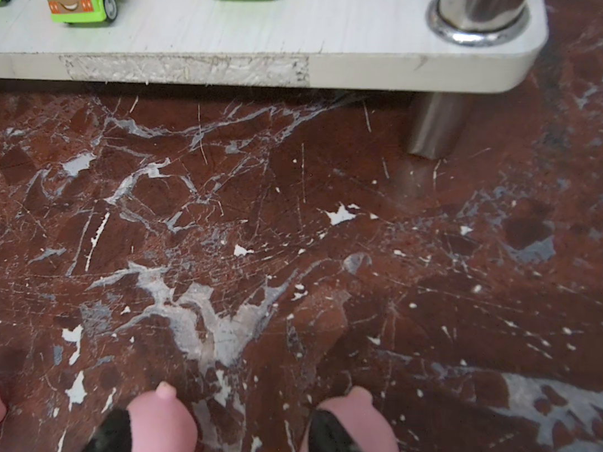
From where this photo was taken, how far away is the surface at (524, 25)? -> Estimated at 144 mm.
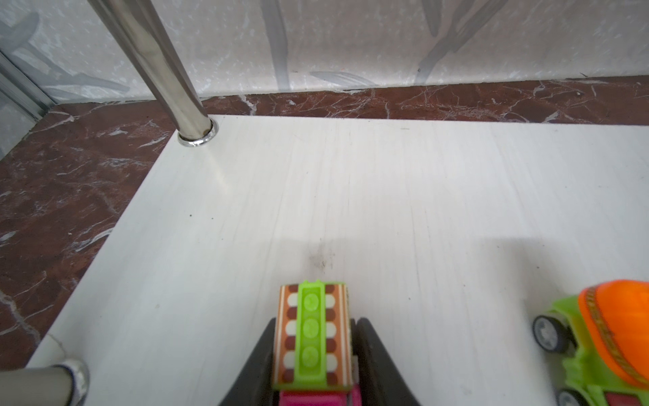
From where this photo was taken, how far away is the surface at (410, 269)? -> Estimated at 117 mm.
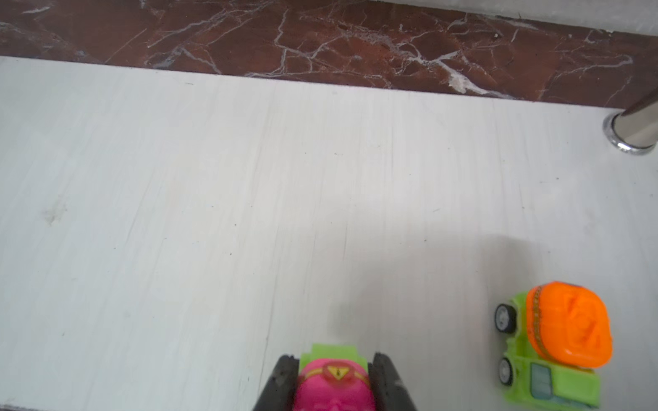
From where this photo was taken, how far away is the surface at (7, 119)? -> Estimated at 194 mm.
